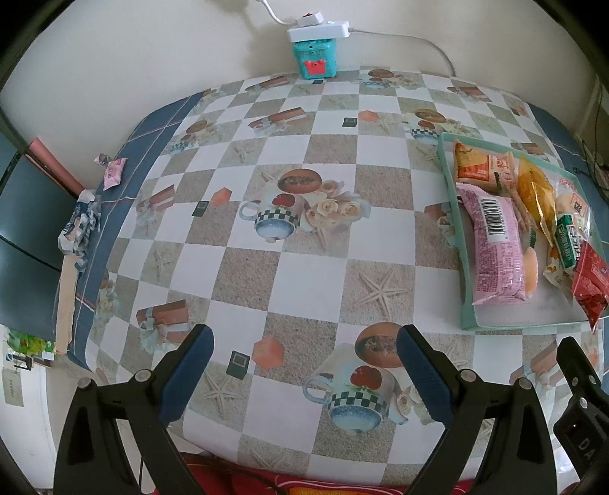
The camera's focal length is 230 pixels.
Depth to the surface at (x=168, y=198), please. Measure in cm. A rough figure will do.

31

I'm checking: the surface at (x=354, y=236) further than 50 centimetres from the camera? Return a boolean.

false

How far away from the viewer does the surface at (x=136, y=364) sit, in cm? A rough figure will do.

22

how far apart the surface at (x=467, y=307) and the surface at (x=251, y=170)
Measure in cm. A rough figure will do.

29

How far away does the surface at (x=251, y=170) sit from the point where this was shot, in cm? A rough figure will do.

29

